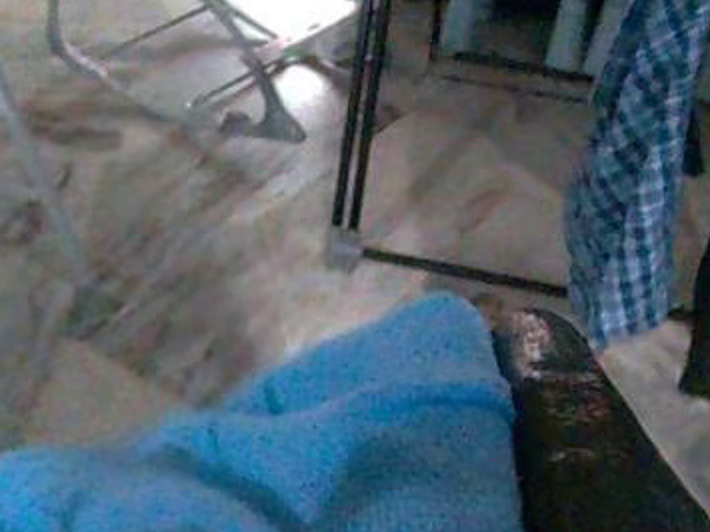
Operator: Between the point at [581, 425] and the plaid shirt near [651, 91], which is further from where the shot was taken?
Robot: That's the plaid shirt near [651, 91].
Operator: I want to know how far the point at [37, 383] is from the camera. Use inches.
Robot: About 41.9 in.
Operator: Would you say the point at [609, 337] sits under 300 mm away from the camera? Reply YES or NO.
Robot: NO.
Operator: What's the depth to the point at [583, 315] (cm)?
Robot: 80.9 cm.
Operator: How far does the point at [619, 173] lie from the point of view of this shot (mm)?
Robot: It's roughly 749 mm from the lens.
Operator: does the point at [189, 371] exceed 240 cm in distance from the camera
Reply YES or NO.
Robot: NO.
